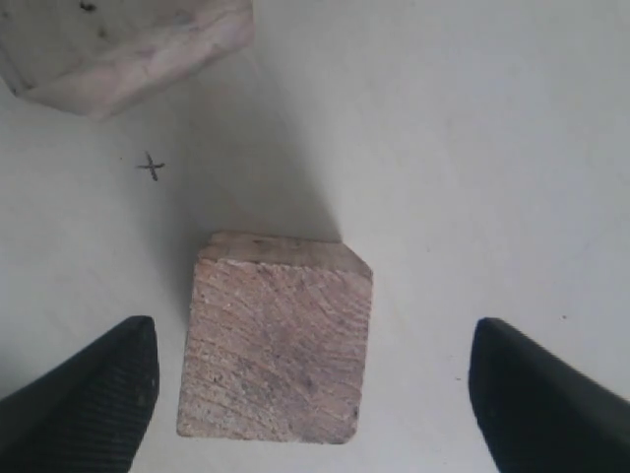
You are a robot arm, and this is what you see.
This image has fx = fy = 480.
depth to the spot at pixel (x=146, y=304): 178 millimeters
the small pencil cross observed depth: 173 millimeters
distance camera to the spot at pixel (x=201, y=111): 173 millimeters
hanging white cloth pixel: no hanging white cloth in view
